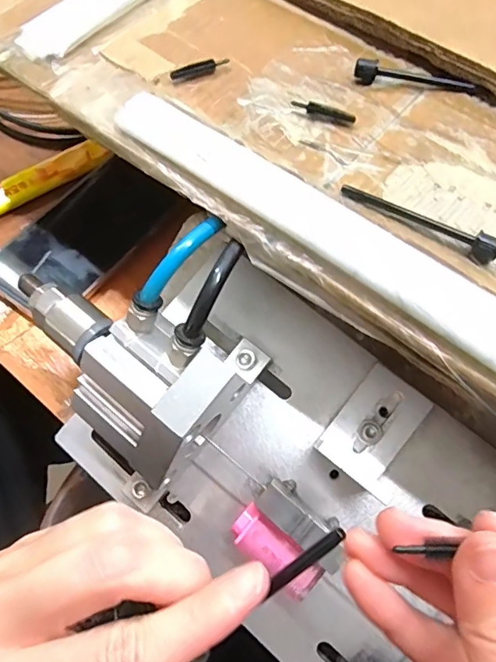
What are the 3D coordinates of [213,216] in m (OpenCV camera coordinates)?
(-0.016, -0.055, 0.230)

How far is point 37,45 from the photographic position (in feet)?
0.90

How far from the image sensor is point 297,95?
261 millimetres

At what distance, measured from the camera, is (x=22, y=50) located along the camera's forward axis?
27.5cm

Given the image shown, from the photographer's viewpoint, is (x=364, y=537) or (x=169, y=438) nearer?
(x=364, y=537)

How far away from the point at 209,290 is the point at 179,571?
4.67 inches

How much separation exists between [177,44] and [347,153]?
12.6 centimetres

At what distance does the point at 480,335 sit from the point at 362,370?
0.09m

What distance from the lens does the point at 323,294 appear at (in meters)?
0.21

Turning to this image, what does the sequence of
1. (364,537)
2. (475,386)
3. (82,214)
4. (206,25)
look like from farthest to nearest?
1. (82,214)
2. (206,25)
3. (475,386)
4. (364,537)

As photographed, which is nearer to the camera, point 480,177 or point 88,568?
point 88,568

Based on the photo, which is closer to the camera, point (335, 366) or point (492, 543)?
point (492, 543)

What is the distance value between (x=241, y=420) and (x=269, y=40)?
22.3 centimetres

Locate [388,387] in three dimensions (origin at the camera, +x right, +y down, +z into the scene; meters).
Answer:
(0.077, 0.031, 0.266)

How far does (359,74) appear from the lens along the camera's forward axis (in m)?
0.26

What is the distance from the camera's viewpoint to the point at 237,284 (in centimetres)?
29.1

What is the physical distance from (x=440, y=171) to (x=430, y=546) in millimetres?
181

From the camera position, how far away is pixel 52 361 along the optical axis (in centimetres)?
33.0

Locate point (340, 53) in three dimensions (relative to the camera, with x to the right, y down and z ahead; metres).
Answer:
(0.053, -0.160, 0.278)

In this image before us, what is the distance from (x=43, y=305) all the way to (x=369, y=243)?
172 mm

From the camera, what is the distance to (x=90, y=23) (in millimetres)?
280

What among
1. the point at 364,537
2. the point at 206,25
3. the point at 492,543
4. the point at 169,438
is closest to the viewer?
the point at 492,543

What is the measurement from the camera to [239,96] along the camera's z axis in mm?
259
